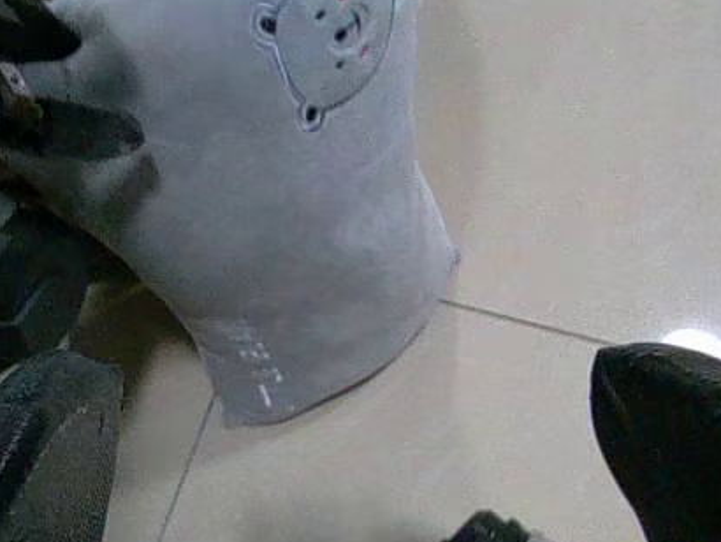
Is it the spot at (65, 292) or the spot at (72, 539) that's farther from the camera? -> the spot at (65, 292)
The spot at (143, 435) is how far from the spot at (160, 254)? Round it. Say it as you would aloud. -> twenty-two centimetres
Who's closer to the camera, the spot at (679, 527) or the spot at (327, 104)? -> the spot at (679, 527)
